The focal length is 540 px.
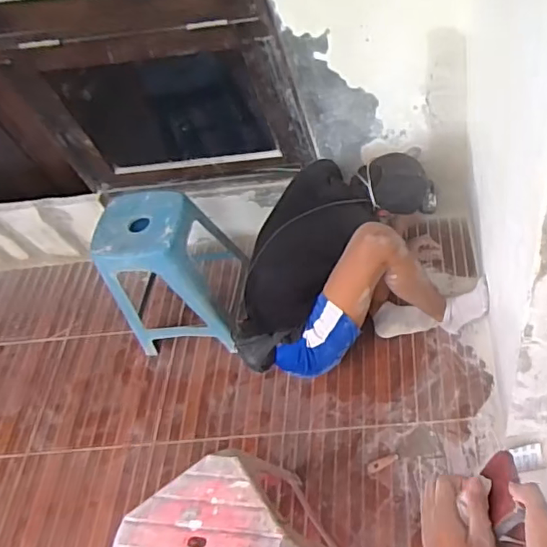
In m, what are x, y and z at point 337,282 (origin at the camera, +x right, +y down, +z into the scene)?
(0.180, 0.024, 1.386)

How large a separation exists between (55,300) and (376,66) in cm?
139.8

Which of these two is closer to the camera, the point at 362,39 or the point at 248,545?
the point at 248,545

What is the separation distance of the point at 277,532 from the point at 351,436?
56.3 centimetres

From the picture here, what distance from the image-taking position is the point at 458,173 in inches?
67.84

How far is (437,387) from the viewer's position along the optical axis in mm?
1539

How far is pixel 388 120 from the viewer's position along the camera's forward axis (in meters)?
1.596

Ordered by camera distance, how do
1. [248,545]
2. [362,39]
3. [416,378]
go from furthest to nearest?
1. [416,378]
2. [362,39]
3. [248,545]

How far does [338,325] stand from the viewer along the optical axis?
1416 mm

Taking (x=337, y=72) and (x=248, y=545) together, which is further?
(x=337, y=72)

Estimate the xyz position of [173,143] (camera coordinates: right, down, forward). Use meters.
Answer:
(-0.309, -0.454, 2.038)

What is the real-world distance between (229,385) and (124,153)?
83.1cm

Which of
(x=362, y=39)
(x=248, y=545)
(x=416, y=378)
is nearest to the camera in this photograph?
(x=248, y=545)

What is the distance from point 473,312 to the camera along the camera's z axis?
59.55 inches

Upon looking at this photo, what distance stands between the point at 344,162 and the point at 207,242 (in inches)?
25.78

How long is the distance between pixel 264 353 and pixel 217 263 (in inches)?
23.63

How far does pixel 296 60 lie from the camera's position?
147.5 centimetres

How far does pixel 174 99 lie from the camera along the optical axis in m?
1.898

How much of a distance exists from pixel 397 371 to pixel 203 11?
3.630 ft

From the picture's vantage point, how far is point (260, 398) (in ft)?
5.561

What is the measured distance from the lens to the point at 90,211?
2077mm

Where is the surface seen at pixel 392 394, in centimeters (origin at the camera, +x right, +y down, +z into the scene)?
(37.2, 36.6, 157.2)
